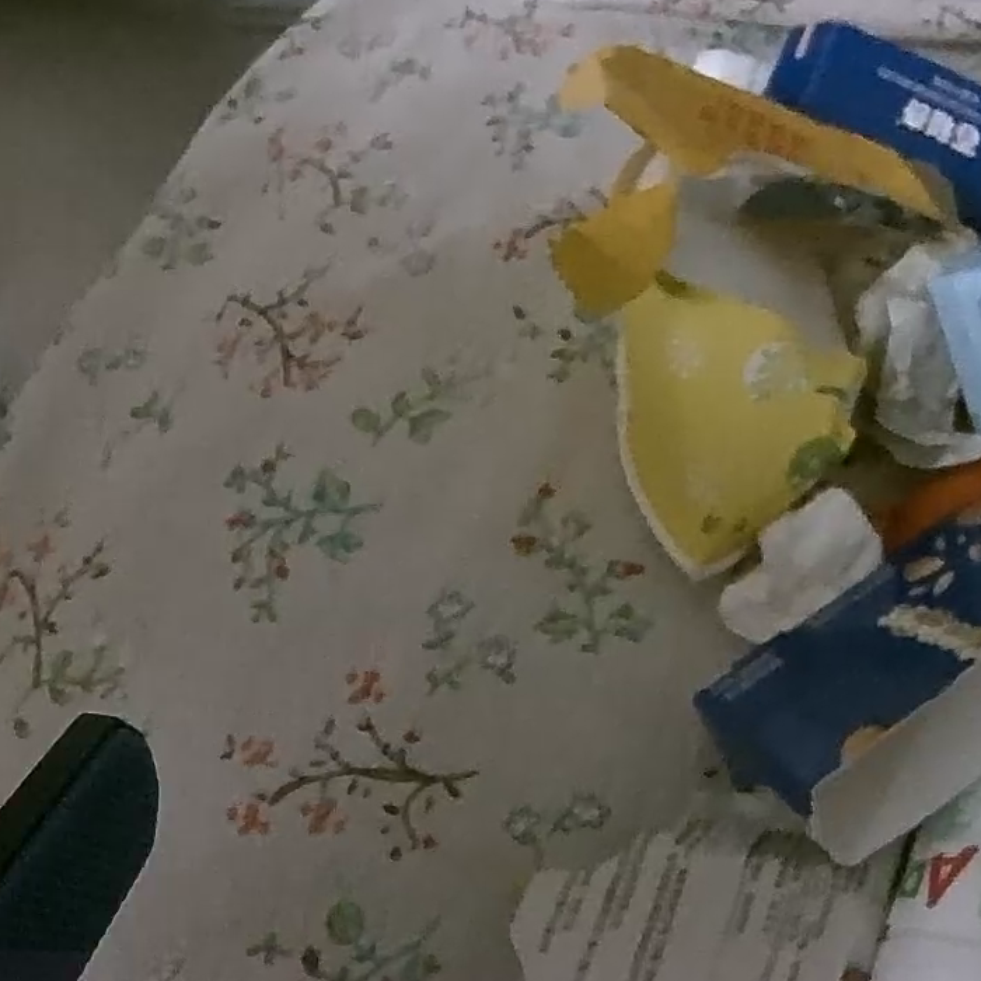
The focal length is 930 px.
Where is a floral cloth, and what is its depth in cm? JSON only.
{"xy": [323, 513], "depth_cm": 23.5}
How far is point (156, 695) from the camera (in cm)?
20.4
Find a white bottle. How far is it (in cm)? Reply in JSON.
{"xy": [969, 948], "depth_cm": 15.8}
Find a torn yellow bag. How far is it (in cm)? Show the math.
Pixel: (730, 415)
Endpoints: (552, 255), (860, 392)
Span in pixels = √((860 - 552)² + (392 - 255)²) = 337 px
True span ≈ 8.4 cm
Depth = focal length × true span / span in pixels = 930 × 8.4 / 337 = 23.2 cm
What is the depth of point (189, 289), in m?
0.28
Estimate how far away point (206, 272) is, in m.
0.28
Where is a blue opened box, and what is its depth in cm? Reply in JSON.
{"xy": [899, 653], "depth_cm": 18.8}
